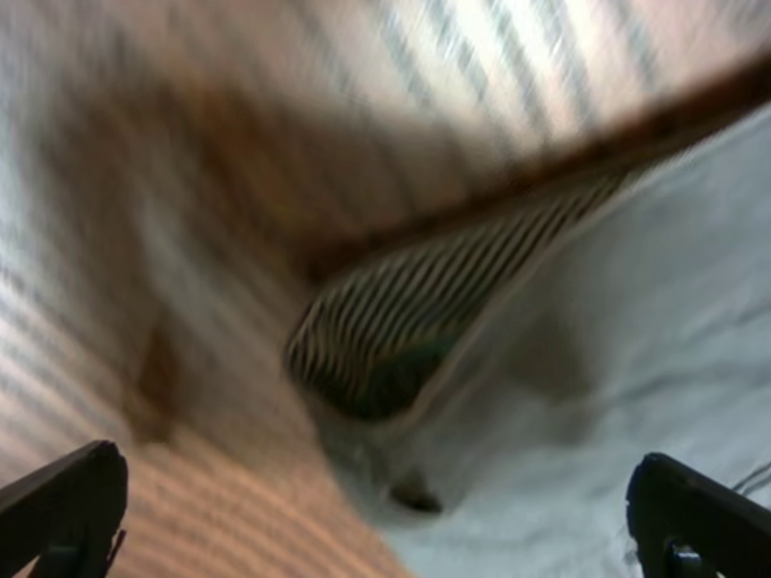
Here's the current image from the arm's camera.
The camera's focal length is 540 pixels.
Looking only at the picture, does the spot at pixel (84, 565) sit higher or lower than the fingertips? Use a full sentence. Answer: In the picture, the spot at pixel (84, 565) appears lower than the fingertips.
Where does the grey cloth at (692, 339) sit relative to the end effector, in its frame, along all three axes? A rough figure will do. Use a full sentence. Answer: To land the fingertips on the grey cloth, translate the gripper 64 mm to the right, 15 mm up and 21 mm forward.
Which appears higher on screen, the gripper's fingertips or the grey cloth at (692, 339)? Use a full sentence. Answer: The grey cloth at (692, 339) is higher in the photo.
